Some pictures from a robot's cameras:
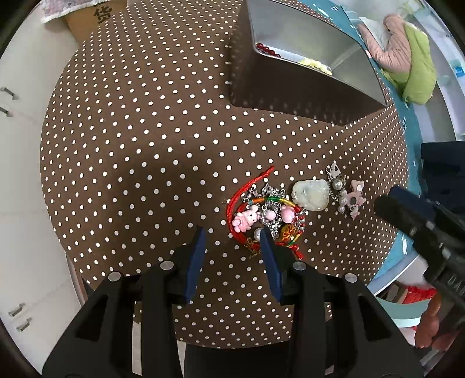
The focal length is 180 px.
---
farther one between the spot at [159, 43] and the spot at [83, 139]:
spot at [159, 43]
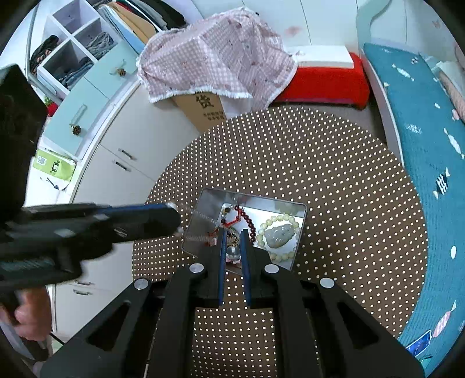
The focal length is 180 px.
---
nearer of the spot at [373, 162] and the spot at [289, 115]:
spot at [373, 162]
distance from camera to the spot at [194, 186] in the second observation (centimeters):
34
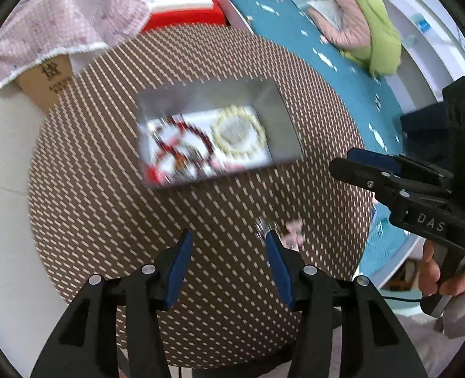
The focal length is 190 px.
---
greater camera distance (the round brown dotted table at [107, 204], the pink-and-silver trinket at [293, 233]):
pink-and-silver trinket
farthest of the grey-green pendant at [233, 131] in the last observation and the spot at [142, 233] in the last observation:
grey-green pendant at [233, 131] in the last observation
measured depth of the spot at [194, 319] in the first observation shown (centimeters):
15
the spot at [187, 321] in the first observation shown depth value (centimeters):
14
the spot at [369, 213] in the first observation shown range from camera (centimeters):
20
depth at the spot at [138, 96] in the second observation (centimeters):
78
